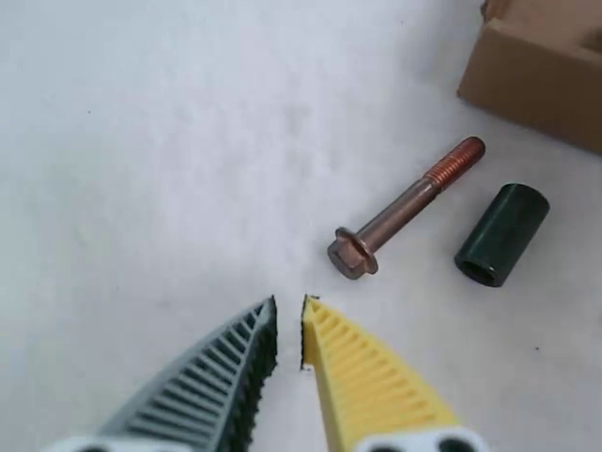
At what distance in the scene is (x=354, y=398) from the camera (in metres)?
0.086

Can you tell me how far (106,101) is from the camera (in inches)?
7.29

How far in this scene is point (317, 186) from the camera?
6.61 inches

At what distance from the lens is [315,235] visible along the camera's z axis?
16.2 cm

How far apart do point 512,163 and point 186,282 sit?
131mm

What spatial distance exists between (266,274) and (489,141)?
0.101 metres

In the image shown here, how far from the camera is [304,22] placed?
7.52 inches

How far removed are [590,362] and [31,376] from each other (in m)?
0.192

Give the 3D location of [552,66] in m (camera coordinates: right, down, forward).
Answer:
(0.080, -0.050, 0.137)

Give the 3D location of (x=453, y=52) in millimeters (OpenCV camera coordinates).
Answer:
(64, -73, 182)

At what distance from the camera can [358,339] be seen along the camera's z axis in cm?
10.5

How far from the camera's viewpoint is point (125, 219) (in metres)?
0.169

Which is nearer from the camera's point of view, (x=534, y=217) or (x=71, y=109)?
(x=534, y=217)

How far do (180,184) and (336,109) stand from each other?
2.76 inches

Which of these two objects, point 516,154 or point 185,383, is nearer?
point 185,383

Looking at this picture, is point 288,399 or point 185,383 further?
point 288,399

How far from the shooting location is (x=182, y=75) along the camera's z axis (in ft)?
0.613

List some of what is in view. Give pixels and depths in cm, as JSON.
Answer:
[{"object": "loose copper bolt", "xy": [406, 205], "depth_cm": 15.5}, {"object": "dark sleeve", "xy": [503, 234], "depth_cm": 14.1}]
